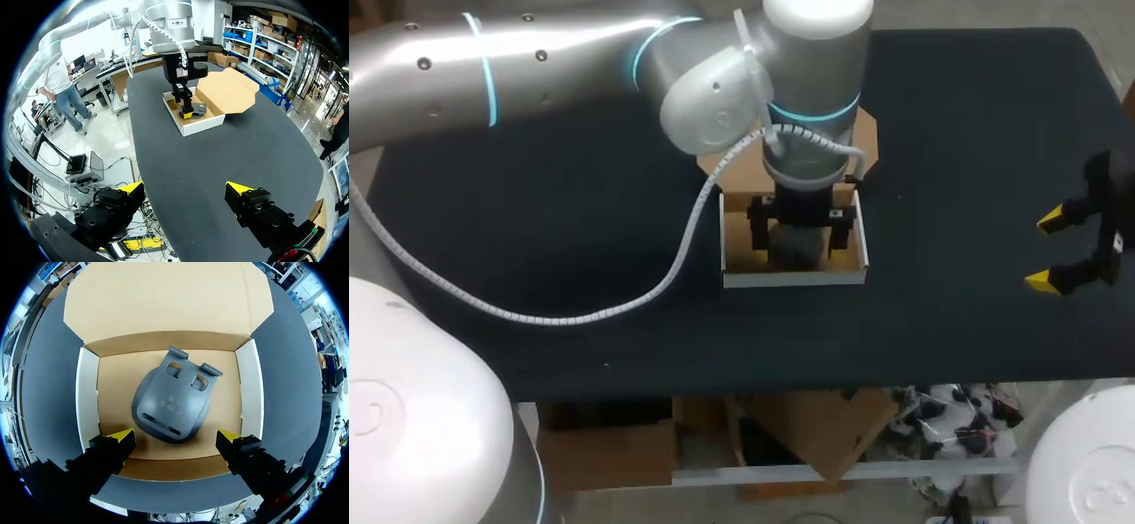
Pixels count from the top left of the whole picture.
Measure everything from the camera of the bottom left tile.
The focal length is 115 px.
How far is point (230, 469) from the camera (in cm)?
6.3
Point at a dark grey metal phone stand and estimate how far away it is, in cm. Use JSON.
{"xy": [171, 399], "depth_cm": 11.0}
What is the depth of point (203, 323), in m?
0.090
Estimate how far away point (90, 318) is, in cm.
7.6
